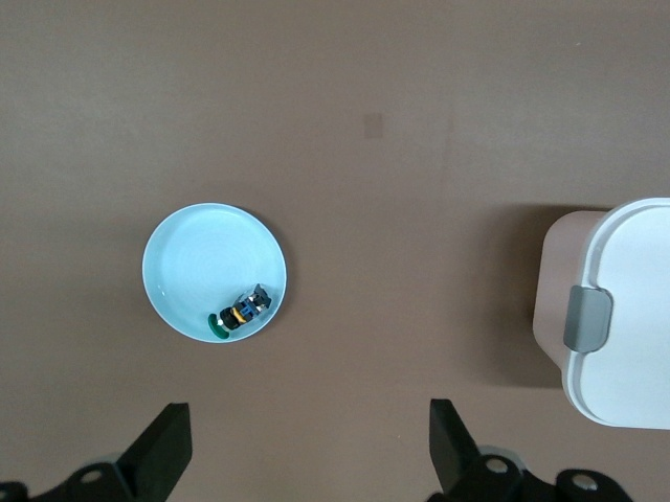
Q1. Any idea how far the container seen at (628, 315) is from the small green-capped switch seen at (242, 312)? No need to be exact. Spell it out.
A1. Forty-two centimetres.

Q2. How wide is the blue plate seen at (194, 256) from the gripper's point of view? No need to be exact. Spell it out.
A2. Nineteen centimetres.

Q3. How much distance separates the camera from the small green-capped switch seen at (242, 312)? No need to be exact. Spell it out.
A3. Fifty-one centimetres.

